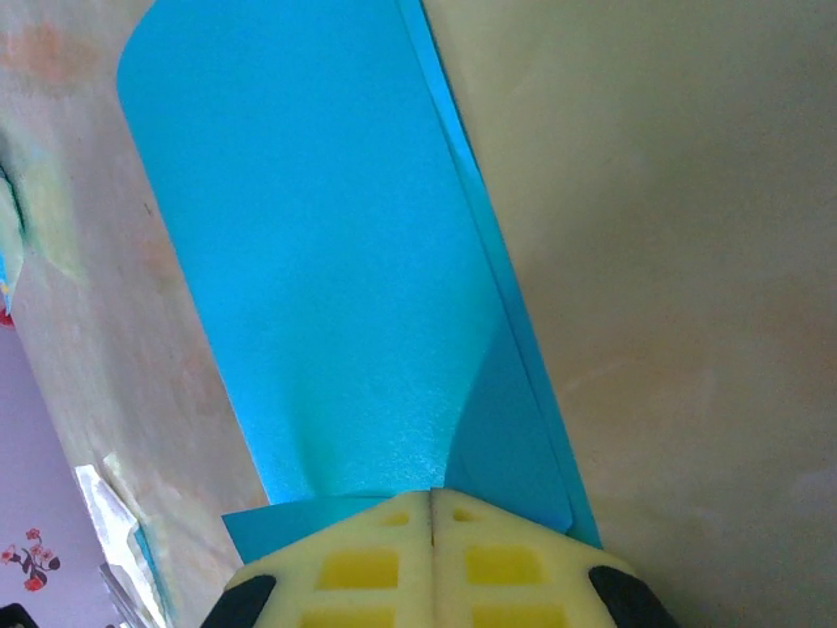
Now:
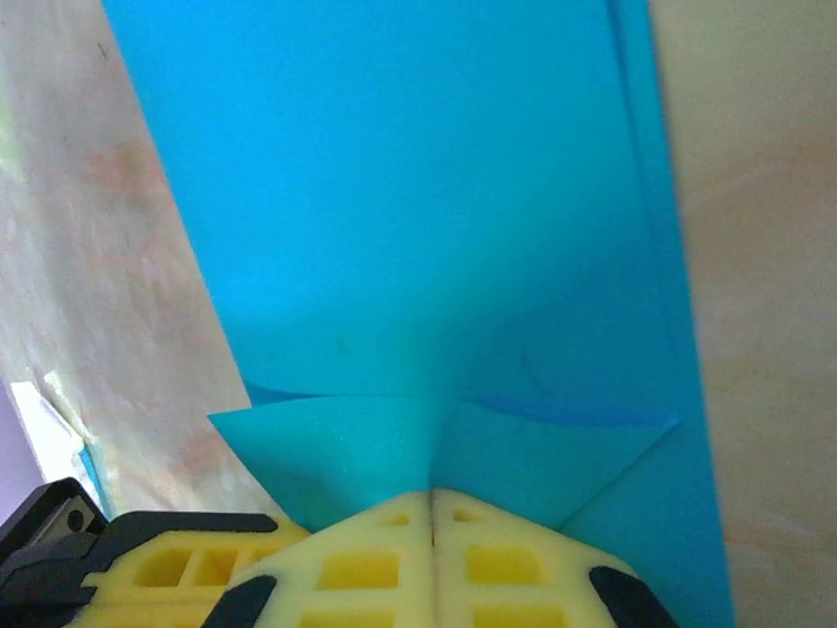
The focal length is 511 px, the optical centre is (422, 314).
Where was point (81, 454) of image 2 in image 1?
[136, 534]
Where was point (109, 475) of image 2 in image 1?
[161, 554]
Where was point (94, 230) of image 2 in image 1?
[143, 343]
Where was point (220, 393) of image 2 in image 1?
[250, 488]
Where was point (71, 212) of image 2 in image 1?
[124, 326]
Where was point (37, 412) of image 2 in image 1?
[97, 493]
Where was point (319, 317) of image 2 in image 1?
[324, 434]
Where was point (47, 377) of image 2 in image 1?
[106, 459]
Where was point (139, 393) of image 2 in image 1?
[184, 482]
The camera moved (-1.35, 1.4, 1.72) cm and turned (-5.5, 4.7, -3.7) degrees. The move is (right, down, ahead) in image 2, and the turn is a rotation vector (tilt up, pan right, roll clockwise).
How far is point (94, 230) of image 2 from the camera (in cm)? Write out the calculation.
Same point in image 1: (143, 343)
Lens distortion: small
Corrected for the turn = (143, 343) rotated by (5.5, -4.7, 3.7) degrees = (86, 274)
Shift in y = 274 - 230 = 44 px
Pixels from centre = 274 - 314 = -40 px
Depth = (focal length * move down - pixels from centre * move ahead) / shift = (511 * 1.4 - (-40) * 1.72) / 44 = (715.4 - (-68.8)) / 44 = 784.2 / 44 = 17.8 cm
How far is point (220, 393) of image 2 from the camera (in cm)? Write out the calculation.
Same point in image 1: (250, 488)
Lens distortion: small
Corrected for the turn = (250, 488) rotated by (5.5, -4.7, 3.7) degrees = (198, 427)
Shift in y = 427 - 393 = 34 px
Pixels from centre = 427 - 314 = 113 px
Depth = (focal length * move down - pixels from centre * move ahead) / shift = (511 * 1.4 - 113 * 1.72) / 34 = (715.4 - 194.36) / 34 = 521.04 / 34 = 15.3 cm
